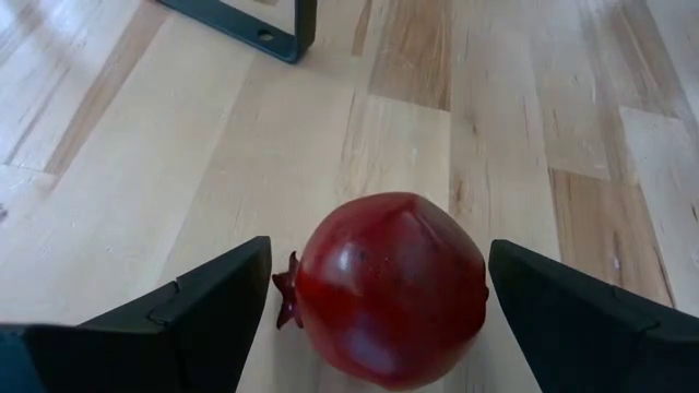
How far off is the dark red fruit located at (389, 289) from whoever took this picture in metres? Just the number. -> 0.074
i need the depth for the spot at pixel (226, 289)
Give it in metres. Just the number. -> 0.076
What's the straight distance from the dark red fruit located at (389, 289) over to the spot at pixel (132, 181) in metres? Just the number. -> 0.100
How far away from the viewer does the spot at pixel (336, 81) sit in metres? Just the number. -> 0.159
Judging by depth only, is the spot at pixel (631, 145) nearer to the viewer than the spot at pixel (56, 263)? Write 1 for yes and 0 for no. -> 0
distance the spot at pixel (251, 80) and the spot at pixel (43, 162)
Give it in metres. Just the number. -> 0.081
whats closer to the camera the spot at pixel (251, 80) or the spot at pixel (132, 181) -> spot at pixel (132, 181)
The spot at pixel (56, 263) is how far from the spot at pixel (336, 81) in metres? Just the number. -> 0.122
